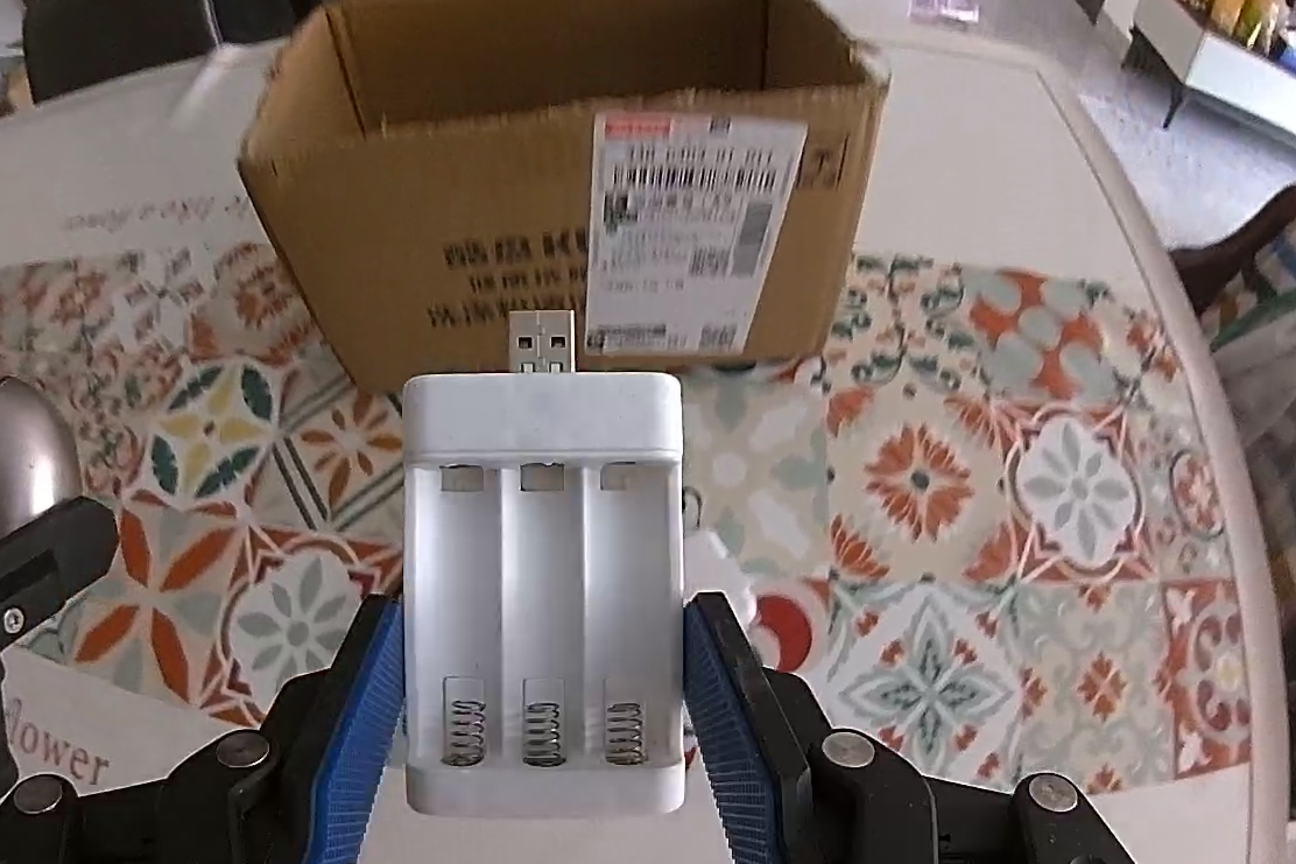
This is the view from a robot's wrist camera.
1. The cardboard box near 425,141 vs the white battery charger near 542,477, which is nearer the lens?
white battery charger
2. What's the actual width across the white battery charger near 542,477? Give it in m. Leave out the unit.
0.046
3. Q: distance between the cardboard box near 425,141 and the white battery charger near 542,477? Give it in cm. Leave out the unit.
15.5
